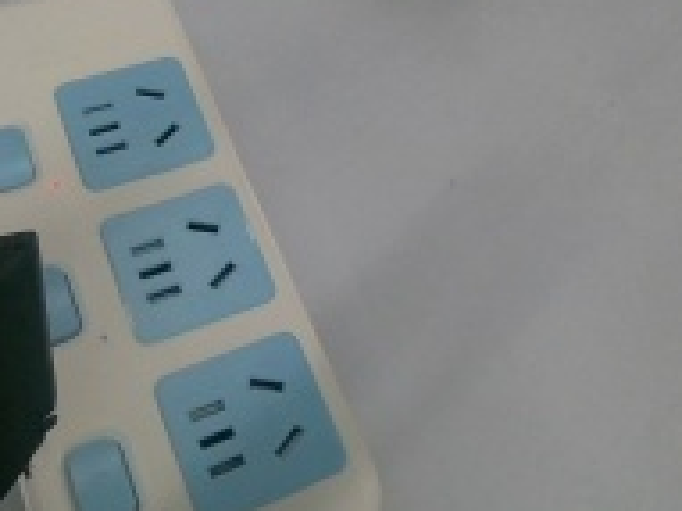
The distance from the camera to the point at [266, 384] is 17.8 centimetres.
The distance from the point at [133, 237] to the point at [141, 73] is 4.8 centimetres.
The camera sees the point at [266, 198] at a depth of 23.1 centimetres.
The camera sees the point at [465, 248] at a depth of 23.4 centimetres.
